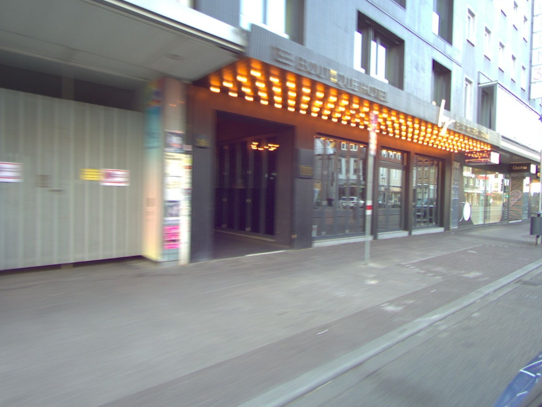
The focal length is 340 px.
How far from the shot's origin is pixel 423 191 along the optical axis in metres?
13.9

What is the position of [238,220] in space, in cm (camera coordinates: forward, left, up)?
(1065, 104, -50)

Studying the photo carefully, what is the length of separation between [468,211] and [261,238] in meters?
11.9

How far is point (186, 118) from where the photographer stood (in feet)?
21.3

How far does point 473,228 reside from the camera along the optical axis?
15866mm

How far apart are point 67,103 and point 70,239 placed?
229 cm

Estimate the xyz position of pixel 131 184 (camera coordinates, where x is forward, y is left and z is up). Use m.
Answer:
(6.64, 2.77, 0.37)

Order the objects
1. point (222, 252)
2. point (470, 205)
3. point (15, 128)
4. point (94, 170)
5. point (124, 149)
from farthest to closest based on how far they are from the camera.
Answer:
point (470, 205), point (222, 252), point (124, 149), point (94, 170), point (15, 128)

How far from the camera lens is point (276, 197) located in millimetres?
9251

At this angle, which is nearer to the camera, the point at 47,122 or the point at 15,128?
the point at 15,128

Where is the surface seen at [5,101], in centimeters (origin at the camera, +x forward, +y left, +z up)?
(521, 420, 155)

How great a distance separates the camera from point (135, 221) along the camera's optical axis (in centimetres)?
668

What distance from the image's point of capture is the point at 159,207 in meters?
6.35

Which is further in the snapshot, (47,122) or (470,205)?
(470,205)

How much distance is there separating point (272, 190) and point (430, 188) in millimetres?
8043

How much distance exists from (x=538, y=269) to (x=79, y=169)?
9.67m

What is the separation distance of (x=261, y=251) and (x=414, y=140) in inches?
315

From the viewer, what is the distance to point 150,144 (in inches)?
263

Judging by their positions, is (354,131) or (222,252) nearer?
(222,252)

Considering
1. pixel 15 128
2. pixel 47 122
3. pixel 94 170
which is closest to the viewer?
pixel 15 128

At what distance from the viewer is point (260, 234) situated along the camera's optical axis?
32.4 ft

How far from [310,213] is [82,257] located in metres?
5.39

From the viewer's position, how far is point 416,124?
10.3 meters
